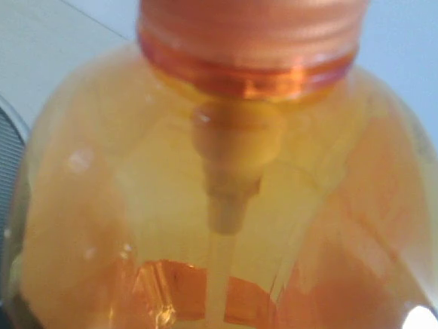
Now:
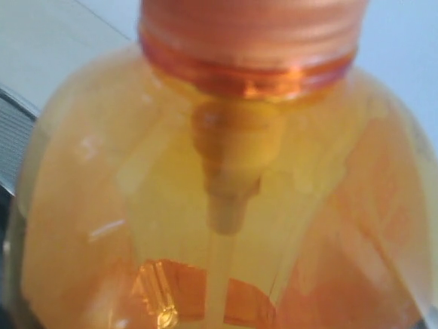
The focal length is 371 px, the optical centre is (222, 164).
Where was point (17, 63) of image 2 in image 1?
out of view
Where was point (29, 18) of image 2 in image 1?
out of view
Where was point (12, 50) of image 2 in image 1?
out of view
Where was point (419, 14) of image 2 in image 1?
out of view
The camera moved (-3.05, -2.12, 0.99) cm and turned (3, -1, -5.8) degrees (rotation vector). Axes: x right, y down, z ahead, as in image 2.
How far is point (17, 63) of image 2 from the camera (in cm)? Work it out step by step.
Match in image 1: out of view, so can't triangulate
Depth by eye: about 33.7 cm
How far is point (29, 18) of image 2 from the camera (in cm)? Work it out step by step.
Match in image 1: out of view, so can't triangulate
Depth by eye: about 38.6 cm
